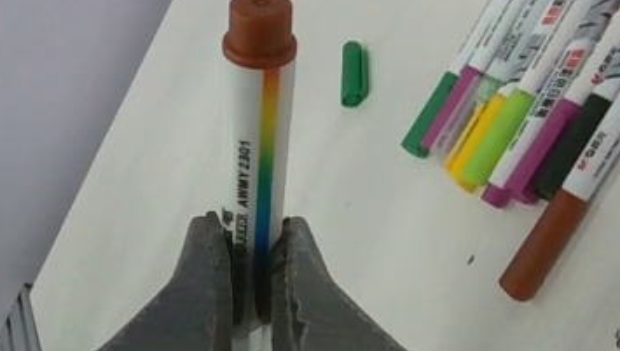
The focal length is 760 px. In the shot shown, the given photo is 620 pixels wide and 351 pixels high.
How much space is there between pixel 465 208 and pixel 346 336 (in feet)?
0.786

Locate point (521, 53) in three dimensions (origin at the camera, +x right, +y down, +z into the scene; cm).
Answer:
(8.6, -5.0, 31.3)

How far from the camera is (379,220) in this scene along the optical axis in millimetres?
365

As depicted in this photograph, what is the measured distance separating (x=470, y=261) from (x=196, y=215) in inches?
10.78

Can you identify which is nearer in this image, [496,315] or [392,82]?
[496,315]

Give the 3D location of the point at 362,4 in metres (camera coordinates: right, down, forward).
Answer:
(0.031, -0.104, 0.458)

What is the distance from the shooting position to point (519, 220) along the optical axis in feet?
0.963

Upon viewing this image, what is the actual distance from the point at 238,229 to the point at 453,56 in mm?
262

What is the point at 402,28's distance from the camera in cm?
41.0

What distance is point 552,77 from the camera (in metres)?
0.294

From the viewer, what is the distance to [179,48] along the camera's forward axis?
2.385ft

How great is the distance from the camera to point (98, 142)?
32.94 inches

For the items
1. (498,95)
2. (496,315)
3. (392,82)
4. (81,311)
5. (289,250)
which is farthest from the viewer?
(81,311)

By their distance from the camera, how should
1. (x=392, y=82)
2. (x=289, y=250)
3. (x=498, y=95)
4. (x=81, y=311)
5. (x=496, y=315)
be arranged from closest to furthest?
(x=289, y=250), (x=496, y=315), (x=498, y=95), (x=392, y=82), (x=81, y=311)

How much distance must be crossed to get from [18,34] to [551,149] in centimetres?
64.9

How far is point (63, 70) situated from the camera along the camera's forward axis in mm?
805

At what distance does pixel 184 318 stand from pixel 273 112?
0.032 m

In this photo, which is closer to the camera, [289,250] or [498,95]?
[289,250]

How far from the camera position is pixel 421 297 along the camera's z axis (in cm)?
32.2

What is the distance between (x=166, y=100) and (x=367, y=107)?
331mm

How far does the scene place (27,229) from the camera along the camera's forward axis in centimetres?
84.0

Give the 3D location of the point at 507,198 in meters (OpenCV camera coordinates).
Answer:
(0.076, 0.008, 0.298)
